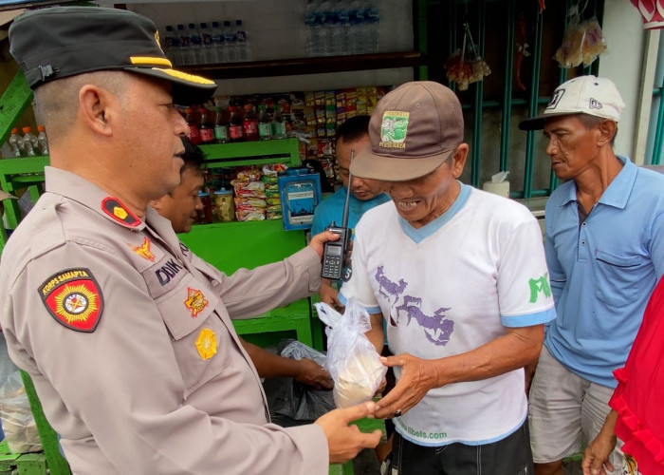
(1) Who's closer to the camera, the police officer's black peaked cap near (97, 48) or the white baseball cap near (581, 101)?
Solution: the police officer's black peaked cap
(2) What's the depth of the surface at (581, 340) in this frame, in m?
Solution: 1.225 m
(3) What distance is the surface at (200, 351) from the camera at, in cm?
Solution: 81.2 cm
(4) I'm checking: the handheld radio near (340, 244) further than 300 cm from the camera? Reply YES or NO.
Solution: NO
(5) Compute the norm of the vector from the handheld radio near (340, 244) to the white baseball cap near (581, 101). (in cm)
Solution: 62.4 cm
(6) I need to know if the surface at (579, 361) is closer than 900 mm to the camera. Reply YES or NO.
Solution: NO
